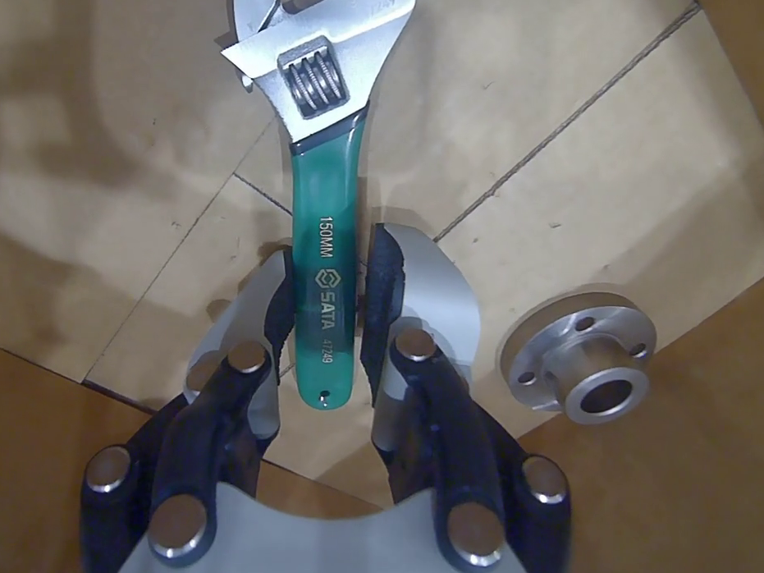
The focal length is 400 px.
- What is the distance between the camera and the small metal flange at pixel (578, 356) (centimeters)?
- 13.4 cm
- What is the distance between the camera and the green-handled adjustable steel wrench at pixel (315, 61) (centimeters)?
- 9.1 cm
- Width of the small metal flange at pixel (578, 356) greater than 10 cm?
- no
